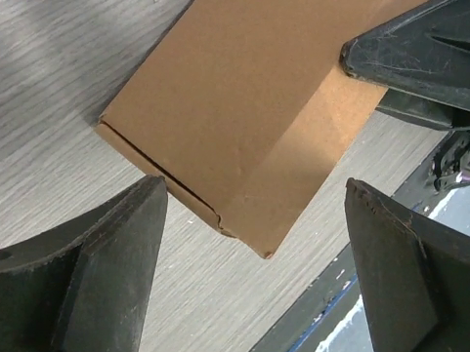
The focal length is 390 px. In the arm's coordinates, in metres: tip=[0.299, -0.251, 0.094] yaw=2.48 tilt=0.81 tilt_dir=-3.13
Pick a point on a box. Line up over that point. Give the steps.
Box: pixel (241, 109)
Where the gripper would land: (255, 183)
Error right in the picture ≈ 0.007 m, ignoring height (the point only appears left of the landing spot because of the viewpoint)
Error up in the picture ≈ 0.023 m
Picture right, in the arm's axes = (cos(yaw), sin(yaw)) = (cos(2.48), sin(2.48)) = (-0.789, 0.614)
Picture up, in the arm's axes = (-sin(yaw), cos(yaw)) = (-0.614, -0.789)
Move = error right × picture right + error up × picture up = 0.007 × (-0.789, 0.614) + 0.023 × (-0.614, -0.789) = (-0.020, -0.014) m
New position = tip + move = (0.299, -0.251) + (-0.020, -0.014) = (0.279, -0.265) m
Length of the move = √((-0.020)² + (-0.014)²) = 0.024 m
Lined up to begin with (within 0.02 m)? 0.024 ≥ 0.02, so no
